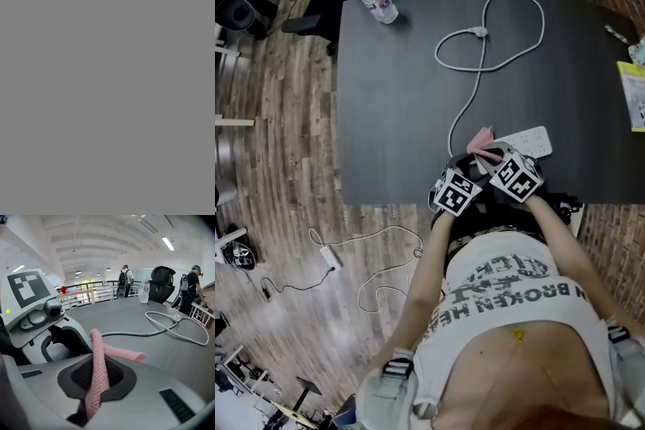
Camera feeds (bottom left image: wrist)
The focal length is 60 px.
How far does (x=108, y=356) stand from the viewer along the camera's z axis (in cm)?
8.8

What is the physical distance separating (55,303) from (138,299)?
666mm

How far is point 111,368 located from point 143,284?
1.850ft

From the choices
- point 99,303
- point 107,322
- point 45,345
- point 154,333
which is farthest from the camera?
point 99,303

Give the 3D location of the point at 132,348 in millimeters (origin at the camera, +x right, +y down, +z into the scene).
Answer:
(68, 69, 160)

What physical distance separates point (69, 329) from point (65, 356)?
87mm

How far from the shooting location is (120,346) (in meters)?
0.168

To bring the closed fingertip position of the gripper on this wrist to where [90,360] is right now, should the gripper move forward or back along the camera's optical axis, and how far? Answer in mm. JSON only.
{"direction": "back", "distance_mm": 28}

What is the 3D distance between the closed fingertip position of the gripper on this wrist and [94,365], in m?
0.032

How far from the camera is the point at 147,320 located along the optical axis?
10.68 inches

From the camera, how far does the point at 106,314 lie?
1.061ft

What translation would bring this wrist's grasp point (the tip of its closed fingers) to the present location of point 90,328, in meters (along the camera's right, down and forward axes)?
(-0.043, -0.029, 0.131)

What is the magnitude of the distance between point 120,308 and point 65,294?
2.008 meters

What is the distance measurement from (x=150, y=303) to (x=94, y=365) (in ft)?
2.027

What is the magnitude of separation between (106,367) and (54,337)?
122 millimetres

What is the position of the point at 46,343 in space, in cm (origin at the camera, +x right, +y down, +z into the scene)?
(-9.0, 3.2, 6.6)

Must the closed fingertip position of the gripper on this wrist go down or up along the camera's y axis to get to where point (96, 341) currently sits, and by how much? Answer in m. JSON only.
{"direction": "up", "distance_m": 0.019}

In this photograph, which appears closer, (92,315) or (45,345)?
(45,345)

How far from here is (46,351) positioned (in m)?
0.061

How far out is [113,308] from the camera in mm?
390

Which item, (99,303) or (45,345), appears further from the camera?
(99,303)

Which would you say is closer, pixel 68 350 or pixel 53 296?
pixel 53 296

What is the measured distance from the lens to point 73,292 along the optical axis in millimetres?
1694

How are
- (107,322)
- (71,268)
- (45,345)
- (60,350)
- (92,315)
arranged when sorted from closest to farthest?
(45,345) → (60,350) → (107,322) → (92,315) → (71,268)

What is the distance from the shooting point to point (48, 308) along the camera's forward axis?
67mm

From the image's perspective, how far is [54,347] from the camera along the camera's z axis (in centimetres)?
15.2

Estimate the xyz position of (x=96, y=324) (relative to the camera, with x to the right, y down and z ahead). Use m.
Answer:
(-0.047, 0.008, 0.257)
